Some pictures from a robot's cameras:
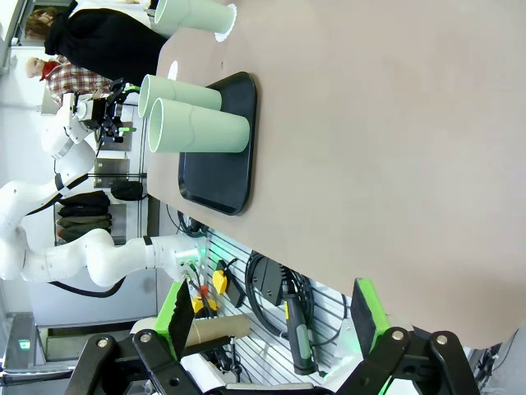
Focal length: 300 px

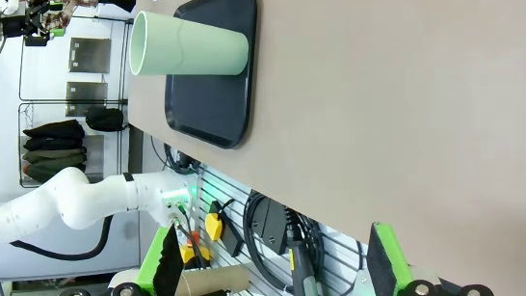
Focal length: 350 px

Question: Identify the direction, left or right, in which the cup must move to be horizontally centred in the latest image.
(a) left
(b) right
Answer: (b) right

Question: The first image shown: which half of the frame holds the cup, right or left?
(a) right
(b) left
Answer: (b) left

